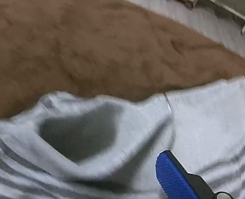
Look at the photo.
Depth to point (189, 21), please. Give it in m.
Answer: The depth of point (189, 21) is 1.507 metres.
Which is farther away in this picture, the brown blanket near (30, 50) or point (137, 24)?
Answer: From the camera's viewpoint, the farther of the brown blanket near (30, 50) and point (137, 24) is point (137, 24).
Give me the range from the camera to point (14, 42). Give it in m.
Answer: Seen from the camera, point (14, 42) lies at a depth of 0.267 metres.
Tell me the distance from the camera to point (172, 80). Give it in m.
Answer: Point (172, 80) has a depth from the camera of 0.329 metres.
What's the depth to point (160, 61) (m)?
Answer: In camera coordinates, point (160, 61) has a depth of 0.346 metres.
what is distance of point (158, 77) to the camera
Give it in m.
Answer: The distance from the camera to point (158, 77) is 0.323 metres.
